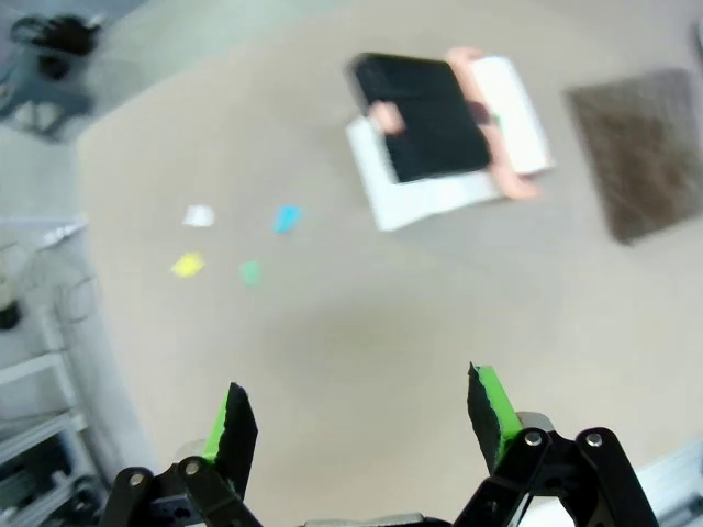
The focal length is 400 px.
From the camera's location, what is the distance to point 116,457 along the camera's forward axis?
135.0 centimetres

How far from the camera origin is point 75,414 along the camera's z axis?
1.32 m

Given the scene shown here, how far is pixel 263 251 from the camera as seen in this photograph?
374 mm

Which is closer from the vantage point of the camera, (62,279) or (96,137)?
(96,137)

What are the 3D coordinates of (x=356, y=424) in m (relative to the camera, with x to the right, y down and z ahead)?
(-0.003, 0.141, 0.382)

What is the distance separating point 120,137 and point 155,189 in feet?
0.29

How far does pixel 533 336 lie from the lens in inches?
13.93

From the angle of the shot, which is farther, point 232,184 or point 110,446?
point 110,446

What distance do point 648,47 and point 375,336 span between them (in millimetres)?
445

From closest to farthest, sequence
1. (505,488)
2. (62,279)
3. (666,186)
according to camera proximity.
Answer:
(505,488)
(666,186)
(62,279)

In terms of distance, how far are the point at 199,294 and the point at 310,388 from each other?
14.8cm

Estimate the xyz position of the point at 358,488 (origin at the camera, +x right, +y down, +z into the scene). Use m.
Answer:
(-0.001, 0.220, 0.390)

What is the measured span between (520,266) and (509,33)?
0.24m

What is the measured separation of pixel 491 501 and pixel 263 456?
37.3 centimetres

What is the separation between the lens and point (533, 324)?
353mm

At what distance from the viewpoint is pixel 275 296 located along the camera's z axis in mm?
377

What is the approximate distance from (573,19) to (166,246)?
1.641ft

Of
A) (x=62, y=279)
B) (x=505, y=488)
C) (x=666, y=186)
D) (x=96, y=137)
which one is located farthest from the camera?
(x=62, y=279)

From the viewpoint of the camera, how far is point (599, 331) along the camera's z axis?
1.134 feet

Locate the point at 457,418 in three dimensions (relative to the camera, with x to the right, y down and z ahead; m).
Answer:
(0.097, 0.134, 0.370)

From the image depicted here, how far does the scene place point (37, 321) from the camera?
133.3cm

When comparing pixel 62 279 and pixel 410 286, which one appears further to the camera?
pixel 62 279

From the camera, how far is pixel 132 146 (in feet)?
1.25
